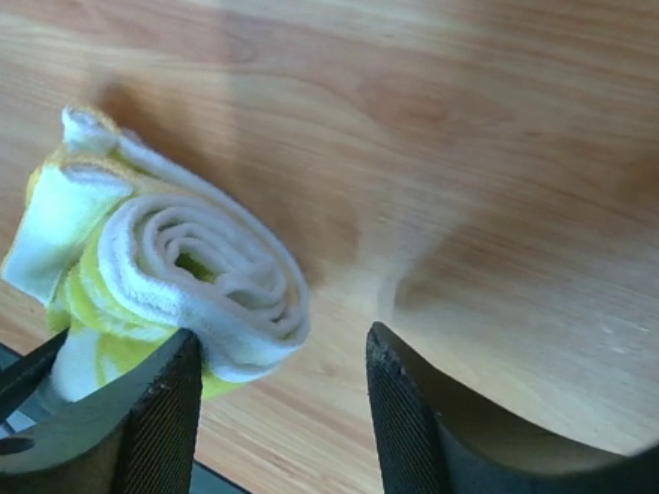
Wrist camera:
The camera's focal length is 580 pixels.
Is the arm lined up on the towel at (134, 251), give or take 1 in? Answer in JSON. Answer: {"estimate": false}
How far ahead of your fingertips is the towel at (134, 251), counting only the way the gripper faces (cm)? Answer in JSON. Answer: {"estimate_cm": 0.6}
